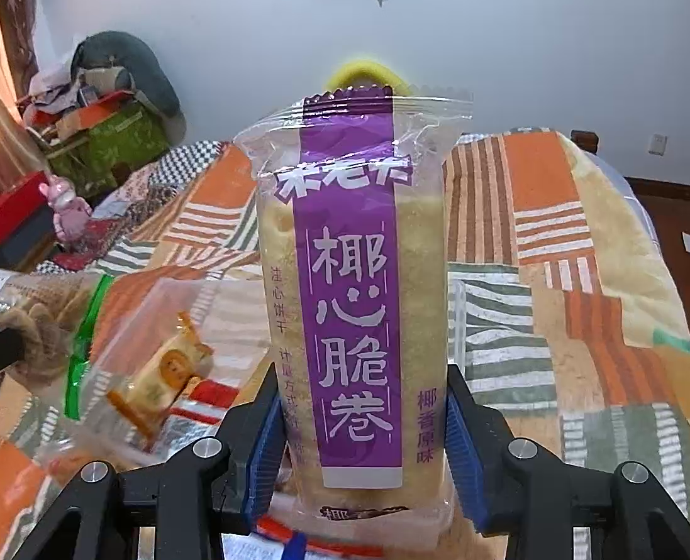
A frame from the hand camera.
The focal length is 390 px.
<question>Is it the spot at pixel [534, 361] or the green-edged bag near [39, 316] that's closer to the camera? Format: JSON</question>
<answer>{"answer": "green-edged bag near [39, 316]"}</answer>
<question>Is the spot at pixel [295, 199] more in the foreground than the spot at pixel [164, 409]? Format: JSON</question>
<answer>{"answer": true}</answer>
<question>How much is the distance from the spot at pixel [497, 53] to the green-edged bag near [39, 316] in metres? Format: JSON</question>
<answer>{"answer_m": 1.514}</answer>
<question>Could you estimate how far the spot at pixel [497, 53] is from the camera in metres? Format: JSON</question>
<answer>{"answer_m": 1.178}</answer>
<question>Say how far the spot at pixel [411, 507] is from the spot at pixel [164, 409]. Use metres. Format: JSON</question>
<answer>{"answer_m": 0.229}</answer>
